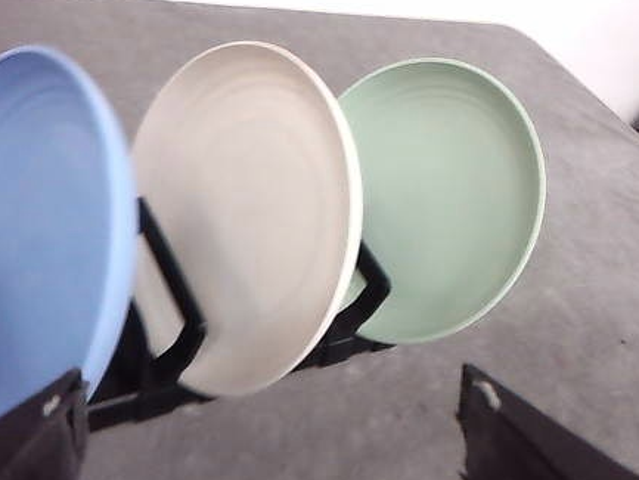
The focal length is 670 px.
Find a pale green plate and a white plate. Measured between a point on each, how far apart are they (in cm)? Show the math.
Pale green plate: at (447, 139), depth ~ 48.2 cm
White plate: at (247, 169), depth ~ 42.0 cm
Gap across the image ~ 14.4 cm
Depth gap = 48.2 - 42.0 = 6.2 cm
Total distance = sqrt(gap across the image**2 + depth gap**2) = sqrt(14.4**2 + 6.2**2) = 15.7 cm
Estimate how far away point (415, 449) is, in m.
0.46
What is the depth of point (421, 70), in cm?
48.2
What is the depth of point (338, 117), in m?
0.34
